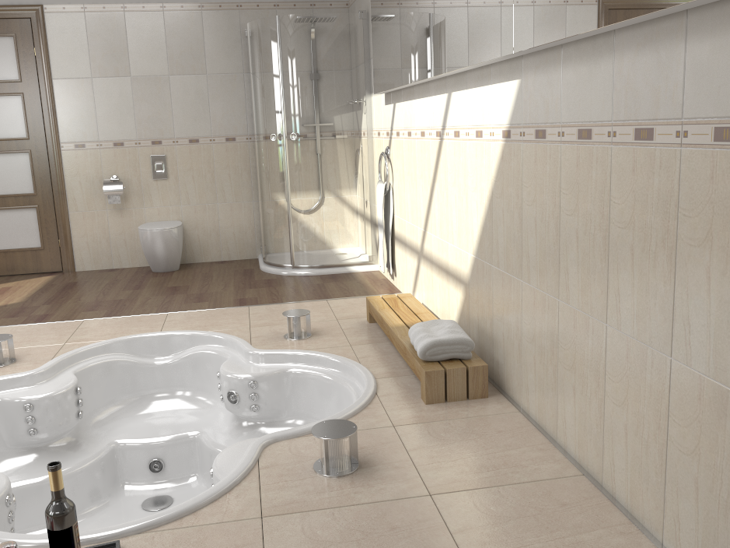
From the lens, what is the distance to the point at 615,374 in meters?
1.95

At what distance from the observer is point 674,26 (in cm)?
156

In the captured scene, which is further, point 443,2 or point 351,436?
point 443,2

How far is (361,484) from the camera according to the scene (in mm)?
2143

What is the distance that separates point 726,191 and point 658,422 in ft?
2.06

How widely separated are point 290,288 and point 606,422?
10.2 feet

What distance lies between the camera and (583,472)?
215 cm

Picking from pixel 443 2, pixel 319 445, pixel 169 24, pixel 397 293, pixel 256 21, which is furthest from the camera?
pixel 169 24

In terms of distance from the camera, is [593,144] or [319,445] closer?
[593,144]

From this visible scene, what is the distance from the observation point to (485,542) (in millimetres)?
1822

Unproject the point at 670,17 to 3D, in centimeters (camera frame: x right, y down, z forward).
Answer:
(70, -59, 157)

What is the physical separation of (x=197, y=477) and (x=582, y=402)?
2.13m

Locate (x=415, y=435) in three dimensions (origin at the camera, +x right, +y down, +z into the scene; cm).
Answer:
(18, 57, 247)

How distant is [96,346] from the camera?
364 cm

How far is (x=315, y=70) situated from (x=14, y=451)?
3169 mm

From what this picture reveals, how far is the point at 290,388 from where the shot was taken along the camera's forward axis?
337 cm

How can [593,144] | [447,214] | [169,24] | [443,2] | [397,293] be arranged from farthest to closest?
[169,24]
[397,293]
[447,214]
[443,2]
[593,144]

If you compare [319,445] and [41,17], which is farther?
[41,17]

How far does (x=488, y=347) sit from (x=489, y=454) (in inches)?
29.1

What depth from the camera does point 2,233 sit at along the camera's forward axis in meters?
5.67

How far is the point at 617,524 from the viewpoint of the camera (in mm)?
1883

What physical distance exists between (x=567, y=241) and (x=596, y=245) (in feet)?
0.59

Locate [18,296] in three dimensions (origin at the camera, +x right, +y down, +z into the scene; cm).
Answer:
(-250, 16, 496)
